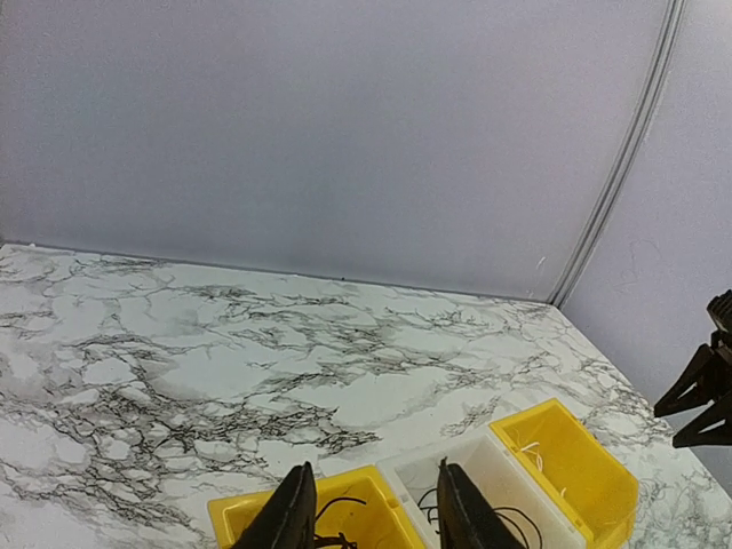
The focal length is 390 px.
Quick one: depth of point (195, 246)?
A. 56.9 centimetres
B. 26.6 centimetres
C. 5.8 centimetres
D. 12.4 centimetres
A
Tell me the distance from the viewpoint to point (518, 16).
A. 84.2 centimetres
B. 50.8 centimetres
B
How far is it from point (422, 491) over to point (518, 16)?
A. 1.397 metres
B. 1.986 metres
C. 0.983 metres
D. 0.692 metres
D
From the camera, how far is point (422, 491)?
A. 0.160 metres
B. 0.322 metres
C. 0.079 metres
B
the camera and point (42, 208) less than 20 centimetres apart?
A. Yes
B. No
B
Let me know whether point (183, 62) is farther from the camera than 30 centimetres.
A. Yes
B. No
A
